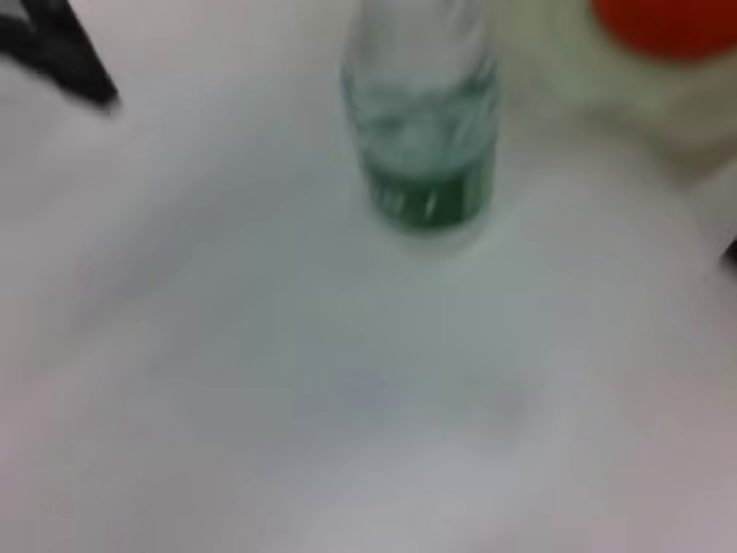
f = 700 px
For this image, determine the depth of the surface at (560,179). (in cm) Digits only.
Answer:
36.8
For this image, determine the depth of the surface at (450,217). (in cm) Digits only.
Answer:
33.1
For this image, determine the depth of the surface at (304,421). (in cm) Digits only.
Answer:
32.7
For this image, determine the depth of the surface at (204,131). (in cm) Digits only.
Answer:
40.9
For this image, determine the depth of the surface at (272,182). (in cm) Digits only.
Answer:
38.8
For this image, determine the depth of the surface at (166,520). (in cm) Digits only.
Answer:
31.6
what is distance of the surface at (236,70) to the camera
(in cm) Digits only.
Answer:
42.6
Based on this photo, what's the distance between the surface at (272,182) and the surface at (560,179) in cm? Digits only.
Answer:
15.6
